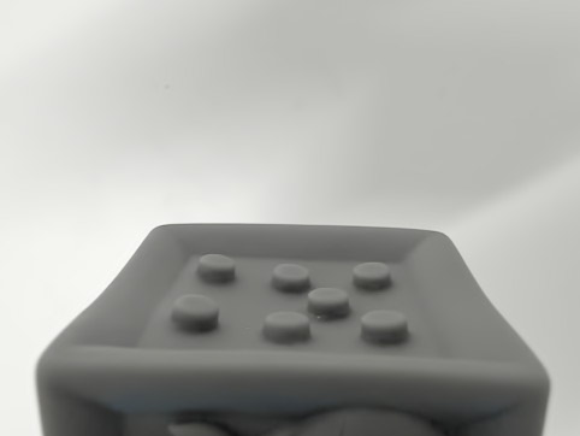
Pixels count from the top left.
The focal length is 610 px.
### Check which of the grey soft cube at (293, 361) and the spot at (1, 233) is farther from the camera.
The spot at (1, 233)

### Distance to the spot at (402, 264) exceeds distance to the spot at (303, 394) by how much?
About 32 mm

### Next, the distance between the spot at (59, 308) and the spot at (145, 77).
About 88 mm

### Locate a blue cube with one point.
No blue cube in this image

